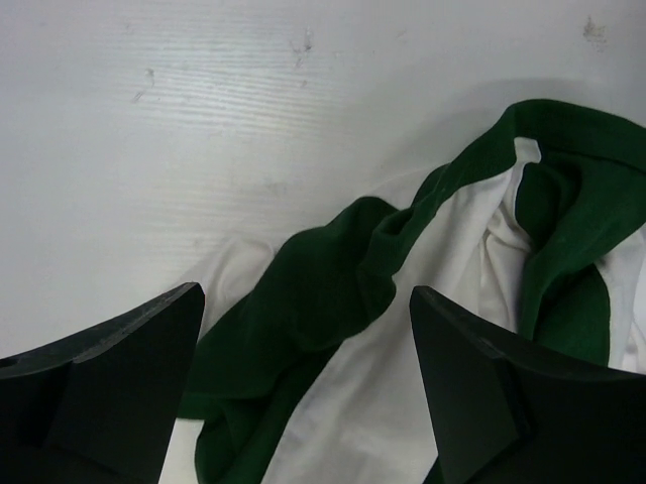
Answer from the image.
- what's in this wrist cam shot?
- A crumpled green and white piece of fabric, possibly a garment, lies on a scuffed white surface, with two black gripper fingers at the bottom of the view.
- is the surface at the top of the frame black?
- No, it's white or light grey.
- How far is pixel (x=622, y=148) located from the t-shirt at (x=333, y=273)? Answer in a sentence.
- The actual distance between pixel (x=622, y=148) and the t-shirt at (x=333, y=273) is close to 160 mm.
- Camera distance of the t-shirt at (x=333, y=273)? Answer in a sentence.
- The range from the camera to the t-shirt at (x=333, y=273) is 219 mm.
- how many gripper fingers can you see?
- Two
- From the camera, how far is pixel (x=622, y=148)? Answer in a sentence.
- The camera is separated from pixel (x=622, y=148) by 196 mm.
